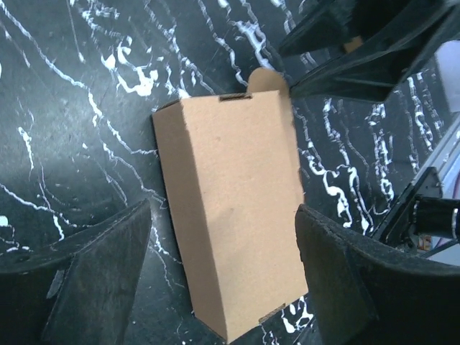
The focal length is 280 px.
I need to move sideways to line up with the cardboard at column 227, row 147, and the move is 0.003 m to the right.
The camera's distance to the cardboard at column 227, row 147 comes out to 0.203 m.
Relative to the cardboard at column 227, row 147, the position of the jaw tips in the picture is lower.
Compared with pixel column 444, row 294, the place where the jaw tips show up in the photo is higher.
